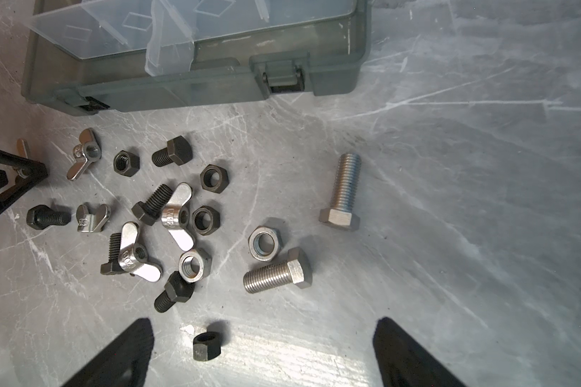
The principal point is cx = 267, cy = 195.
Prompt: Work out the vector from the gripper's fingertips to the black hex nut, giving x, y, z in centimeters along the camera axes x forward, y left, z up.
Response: (8.2, 4.0, -5.4)

